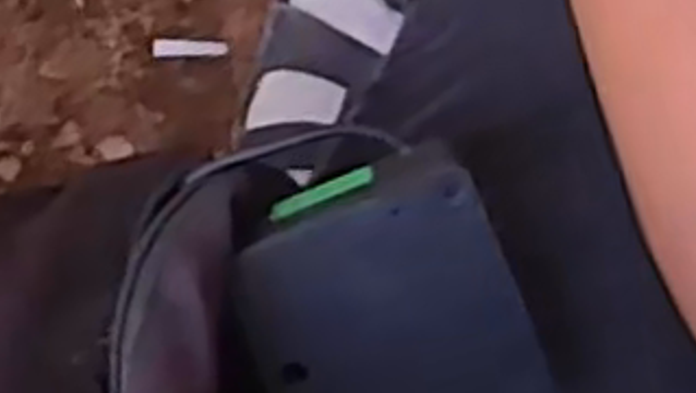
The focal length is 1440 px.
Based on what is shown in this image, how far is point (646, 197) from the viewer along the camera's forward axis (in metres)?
0.371

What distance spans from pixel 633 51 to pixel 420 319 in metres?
0.089

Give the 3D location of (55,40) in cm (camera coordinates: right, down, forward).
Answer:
(-16.4, -8.7, 79.7)

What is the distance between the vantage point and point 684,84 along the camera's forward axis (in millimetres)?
349

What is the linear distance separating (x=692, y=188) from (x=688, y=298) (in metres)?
0.032

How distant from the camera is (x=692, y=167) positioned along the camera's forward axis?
357mm

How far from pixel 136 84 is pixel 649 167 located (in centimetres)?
47.1

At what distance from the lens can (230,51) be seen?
811 millimetres

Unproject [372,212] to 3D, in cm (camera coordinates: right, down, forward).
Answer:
(0.6, 0.4, 37.5)

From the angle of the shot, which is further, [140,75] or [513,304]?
[140,75]

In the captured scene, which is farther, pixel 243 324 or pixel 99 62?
pixel 99 62

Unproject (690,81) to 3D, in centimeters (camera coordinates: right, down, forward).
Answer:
(8.2, -2.7, 34.8)

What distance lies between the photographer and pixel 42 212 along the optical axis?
17.25 inches

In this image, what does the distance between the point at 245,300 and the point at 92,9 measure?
0.445 m

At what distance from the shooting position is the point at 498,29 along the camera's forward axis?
0.430 metres

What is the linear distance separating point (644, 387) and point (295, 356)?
10.8cm

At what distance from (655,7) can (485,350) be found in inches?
3.95

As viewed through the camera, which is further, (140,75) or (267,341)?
(140,75)

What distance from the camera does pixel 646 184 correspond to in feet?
1.214

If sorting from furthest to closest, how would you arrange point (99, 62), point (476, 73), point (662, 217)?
point (99, 62) → point (476, 73) → point (662, 217)

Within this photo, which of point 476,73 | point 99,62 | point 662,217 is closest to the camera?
point 662,217

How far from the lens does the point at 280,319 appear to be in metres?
0.380

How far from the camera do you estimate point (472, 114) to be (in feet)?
1.411
